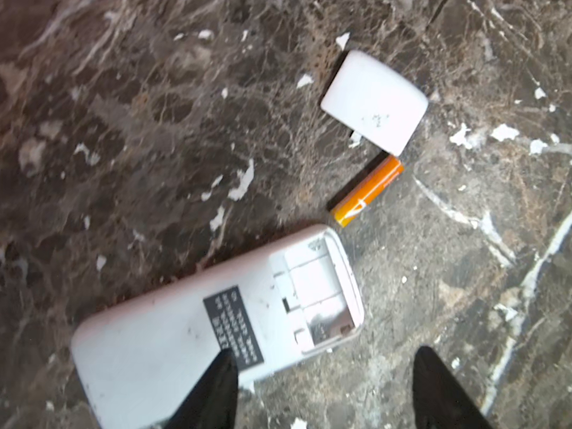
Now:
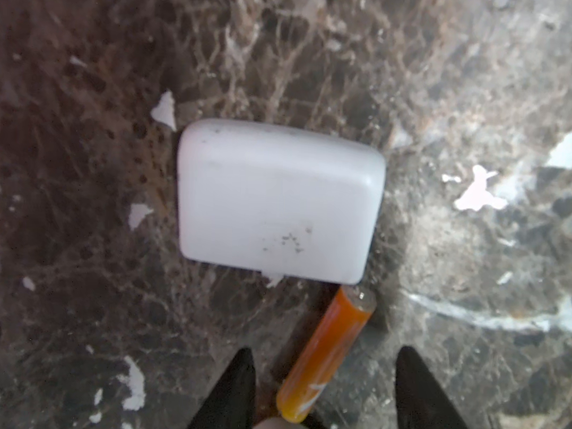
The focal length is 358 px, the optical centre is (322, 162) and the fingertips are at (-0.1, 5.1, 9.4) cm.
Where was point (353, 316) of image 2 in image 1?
[395, 166]
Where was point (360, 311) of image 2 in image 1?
[399, 165]
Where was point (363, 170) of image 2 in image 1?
[421, 97]
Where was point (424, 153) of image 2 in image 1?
[443, 107]
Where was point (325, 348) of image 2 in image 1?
[374, 180]
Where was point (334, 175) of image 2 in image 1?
[408, 95]
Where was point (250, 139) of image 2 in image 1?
[377, 67]
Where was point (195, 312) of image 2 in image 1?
[304, 146]
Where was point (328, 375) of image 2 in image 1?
[370, 198]
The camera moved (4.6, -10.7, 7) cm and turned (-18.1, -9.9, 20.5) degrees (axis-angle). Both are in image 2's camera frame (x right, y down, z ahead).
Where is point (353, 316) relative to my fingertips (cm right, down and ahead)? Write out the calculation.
Match in image 1: (395, 166)
Lens distortion: small
Without the rotation = (395, 166) rotated by (18.1, 9.9, -20.5) degrees = (443, 7)
Parallax in y = 7 - 316 = -309 px
Pixels from centre = 7 - 162 = -155 px
Depth = (focal length * move down - pixels from centre * move ahead) / parallax = (358 * (-10.7) - (-155) * 7) / (-309) = (-3830.6 - (-1085)) / (-309) = -2745.6 / (-309) = 8.9 cm
Right of the camera: about 0.8 cm
Down from the camera: about 3.6 cm
From the fingertips = (right, down, depth) - fingertips = (0.8, 3.6, 8.9) - (-0.1, 5.1, 9.4) = (0.9, -1.5, -0.5) cm
Would the fingertips close on that exact spot? maybe
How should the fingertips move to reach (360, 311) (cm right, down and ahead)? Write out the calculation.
Match in image 1: (399, 165)
Lens distortion: small
Without the rotation = (399, 165) rotated by (18.1, 9.9, -20.5) degrees = (447, 4)
Parallax in y = 4 - 311 = -307 px
Pixels from centre = 4 - 162 = -158 px
Depth = (focal length * move down - pixels from centre * move ahead) / parallax = (358 * (-10.7) - (-158) * 7) / (-307) = (-3830.6 - (-1106)) / (-307) = -2724.6 / (-307) = 8.9 cm
Right of the camera: about 0.9 cm
Down from the camera: about 3.5 cm
From the fingertips = (right, down, depth) - fingertips = (0.9, 3.5, 8.9) - (-0.1, 5.1, 9.4) = (1.0, -1.6, -0.5) cm
Would the fingertips close on that exact spot? maybe
